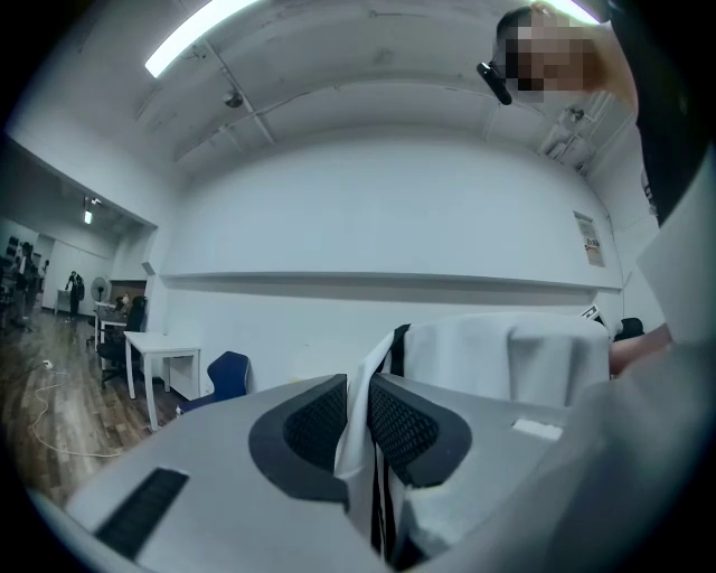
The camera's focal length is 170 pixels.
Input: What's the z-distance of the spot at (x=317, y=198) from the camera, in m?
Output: 1.206 m.
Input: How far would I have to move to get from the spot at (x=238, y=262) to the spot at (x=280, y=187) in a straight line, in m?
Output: 0.750 m.
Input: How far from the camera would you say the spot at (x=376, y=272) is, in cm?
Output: 101.5 cm.
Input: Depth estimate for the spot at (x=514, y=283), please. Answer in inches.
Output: 37.1 in.
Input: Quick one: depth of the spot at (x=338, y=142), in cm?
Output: 132.1 cm.
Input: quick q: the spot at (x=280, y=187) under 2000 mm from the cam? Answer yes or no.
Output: Yes.
